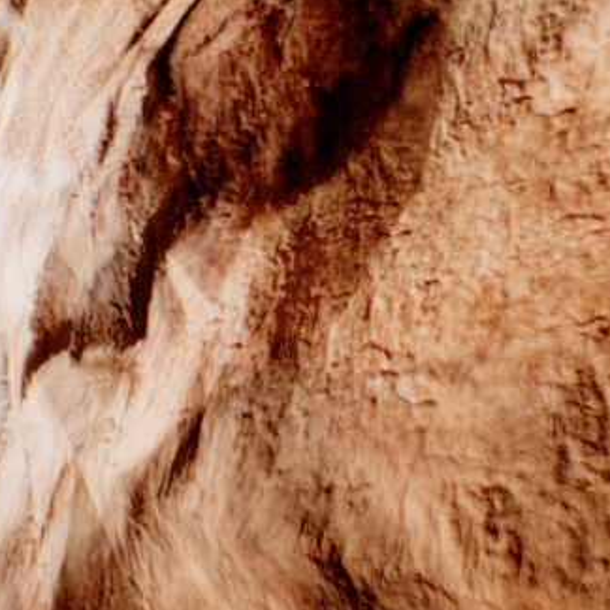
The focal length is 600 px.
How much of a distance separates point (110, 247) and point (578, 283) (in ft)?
9.85

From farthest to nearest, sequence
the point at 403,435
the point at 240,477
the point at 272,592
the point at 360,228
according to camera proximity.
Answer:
the point at 360,228, the point at 240,477, the point at 272,592, the point at 403,435

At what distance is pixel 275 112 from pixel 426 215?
113cm

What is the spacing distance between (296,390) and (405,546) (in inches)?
33.0

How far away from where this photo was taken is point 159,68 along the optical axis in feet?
12.2

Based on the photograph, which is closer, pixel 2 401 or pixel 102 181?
pixel 102 181

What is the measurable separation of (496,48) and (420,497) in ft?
6.72

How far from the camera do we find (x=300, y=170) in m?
3.23

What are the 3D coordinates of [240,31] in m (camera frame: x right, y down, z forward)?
(-0.38, -1.63, 3.46)

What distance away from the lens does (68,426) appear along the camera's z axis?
3.84 metres

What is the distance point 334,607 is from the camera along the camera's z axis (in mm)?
2113

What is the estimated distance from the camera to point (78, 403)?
3.91m

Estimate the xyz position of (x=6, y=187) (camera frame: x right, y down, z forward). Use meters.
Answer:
(-2.68, -1.10, 5.71)

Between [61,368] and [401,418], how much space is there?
2.79m

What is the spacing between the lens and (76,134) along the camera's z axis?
442cm

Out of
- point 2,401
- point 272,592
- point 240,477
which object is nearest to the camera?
point 272,592

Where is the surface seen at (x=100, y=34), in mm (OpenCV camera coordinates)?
(-1728, -2326, 5134)

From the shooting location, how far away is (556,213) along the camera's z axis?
7.33ft

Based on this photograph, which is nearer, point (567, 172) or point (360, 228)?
point (567, 172)

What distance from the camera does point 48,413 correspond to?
13.2ft

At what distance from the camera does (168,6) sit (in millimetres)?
4457

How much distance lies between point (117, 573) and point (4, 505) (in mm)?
1396

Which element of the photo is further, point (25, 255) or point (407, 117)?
point (25, 255)
